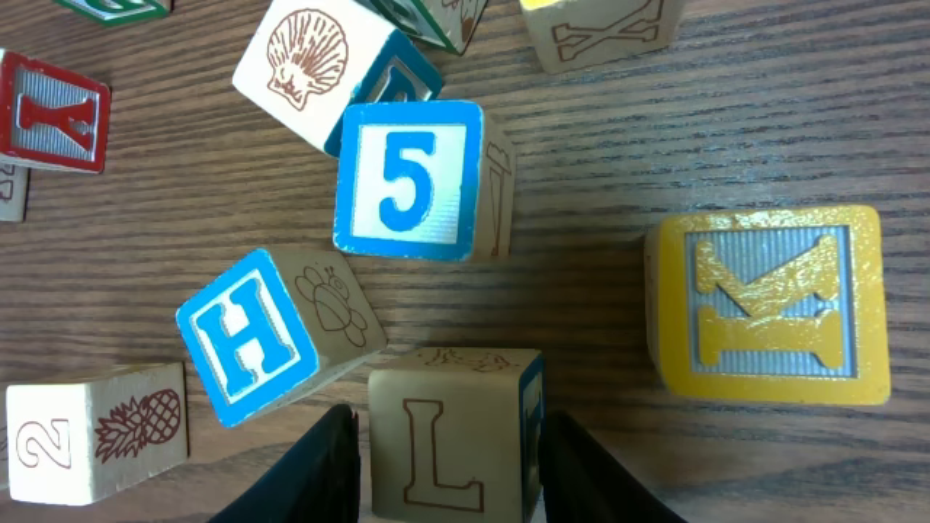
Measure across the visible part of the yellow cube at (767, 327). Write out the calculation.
Physical size ≈ 2.9 cm
Edges: (763, 211), (770, 399)
Apparent size = √((770 − 763)² + (399 − 211)²) = 188 px
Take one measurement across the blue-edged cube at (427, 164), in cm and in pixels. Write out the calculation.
Physical size ≈ 2.9 cm
Edges: (420, 257), (432, 102)
Apparent size = √((432 − 420)² + (257 − 102)²) = 155 px
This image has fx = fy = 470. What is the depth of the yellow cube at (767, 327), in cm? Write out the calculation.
Depth = focal length × physical size / apparent size = 470 × 2.9 / 188 = 7.2 cm
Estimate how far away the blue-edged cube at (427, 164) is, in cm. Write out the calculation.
Depth = focal length × physical size / apparent size = 470 × 2.9 / 155 = 8.8 cm
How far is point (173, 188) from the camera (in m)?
0.148
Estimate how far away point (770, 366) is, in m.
0.072
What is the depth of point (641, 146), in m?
0.107
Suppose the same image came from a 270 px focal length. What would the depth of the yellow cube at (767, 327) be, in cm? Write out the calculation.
Depth = focal length × physical size / apparent size = 270 × 2.9 / 188 = 4.2 cm
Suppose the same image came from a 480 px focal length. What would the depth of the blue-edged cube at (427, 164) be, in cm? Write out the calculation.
Depth = focal length × physical size / apparent size = 480 × 2.9 / 155 = 9.0 cm
